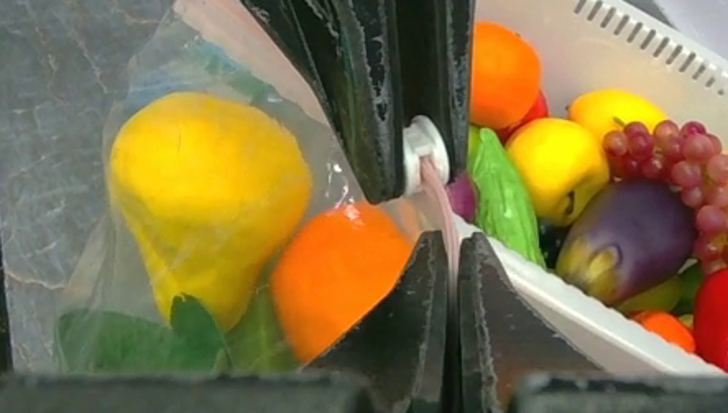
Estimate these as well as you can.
### Taking the spot at (474, 260) as the closer one, how much farther is the spot at (99, 127) (inches)? Leave out the unit.
15.6

### Which one is more in the foreground, the spot at (125, 58) or the spot at (505, 213)?
spot at (505, 213)

### Please compute the straight-line distance between the spot at (340, 114) and the spot at (99, 127). Answer in inches. Leave out the unit.
16.2

### Is the spot at (487, 99) nearer the camera than the spot at (340, 114) is? Yes or no?
No

### Distance of the spot at (679, 83) from the lens (inches)? Leave out the unit.
20.5

